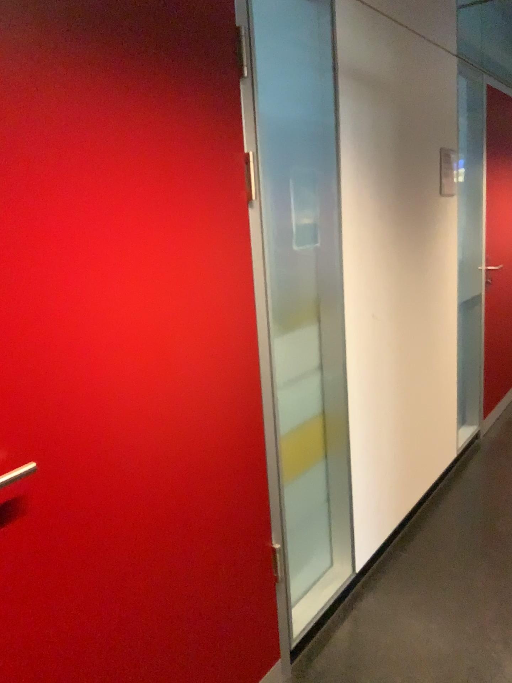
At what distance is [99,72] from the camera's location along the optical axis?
3.65 ft

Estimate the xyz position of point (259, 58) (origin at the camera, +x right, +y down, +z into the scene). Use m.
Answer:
(0.01, -0.81, 1.69)

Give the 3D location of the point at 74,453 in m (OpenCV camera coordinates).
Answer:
(-0.36, 0.24, 1.13)

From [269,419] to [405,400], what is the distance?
1.07 metres

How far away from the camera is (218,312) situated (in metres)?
1.47

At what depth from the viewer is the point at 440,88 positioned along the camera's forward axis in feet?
8.80

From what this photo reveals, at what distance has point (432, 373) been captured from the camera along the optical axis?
2846mm

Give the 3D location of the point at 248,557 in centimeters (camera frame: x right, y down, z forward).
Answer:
(-2, 64, 165)

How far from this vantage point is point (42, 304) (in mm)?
1054

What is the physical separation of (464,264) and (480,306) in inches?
11.5

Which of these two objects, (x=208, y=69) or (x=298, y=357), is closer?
(x=208, y=69)

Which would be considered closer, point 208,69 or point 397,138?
point 208,69

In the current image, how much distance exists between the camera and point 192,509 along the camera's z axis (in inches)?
56.2

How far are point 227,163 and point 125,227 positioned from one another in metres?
0.39

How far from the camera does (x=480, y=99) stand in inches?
126

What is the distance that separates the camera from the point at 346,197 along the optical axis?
6.52ft

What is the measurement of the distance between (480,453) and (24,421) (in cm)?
302

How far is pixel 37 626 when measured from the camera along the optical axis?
1.08m

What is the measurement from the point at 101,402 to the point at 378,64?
66.7 inches

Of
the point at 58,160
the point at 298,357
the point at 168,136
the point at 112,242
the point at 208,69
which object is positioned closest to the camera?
the point at 58,160

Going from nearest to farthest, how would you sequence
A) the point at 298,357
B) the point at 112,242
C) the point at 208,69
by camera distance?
the point at 112,242 → the point at 208,69 → the point at 298,357

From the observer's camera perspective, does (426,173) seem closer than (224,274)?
No

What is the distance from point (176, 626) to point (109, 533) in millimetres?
368
